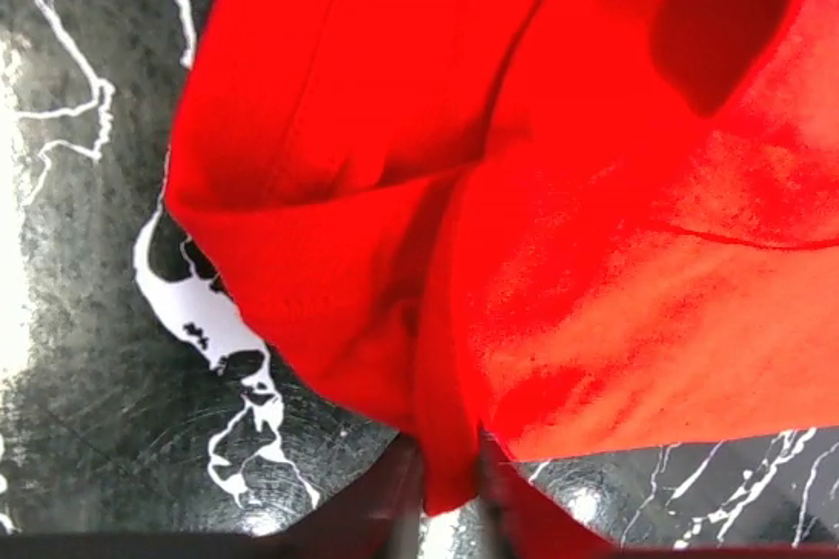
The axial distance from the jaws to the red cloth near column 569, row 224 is 1.6 in.
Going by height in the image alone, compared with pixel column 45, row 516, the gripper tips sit higher.
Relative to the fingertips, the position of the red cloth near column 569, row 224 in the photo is higher.
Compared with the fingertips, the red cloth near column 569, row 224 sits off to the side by 1.1 in to the right.
